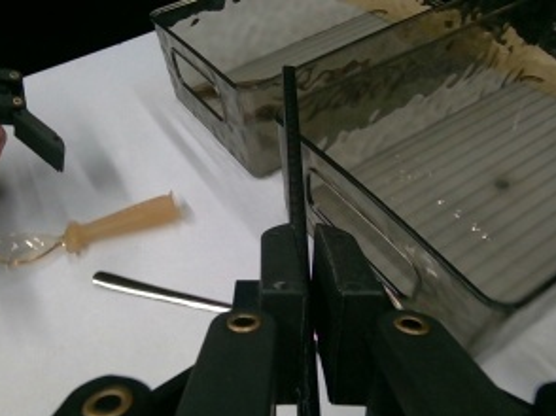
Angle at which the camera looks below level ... 48°
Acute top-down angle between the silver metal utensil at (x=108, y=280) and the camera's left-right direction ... 17°
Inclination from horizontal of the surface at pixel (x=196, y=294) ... 0°
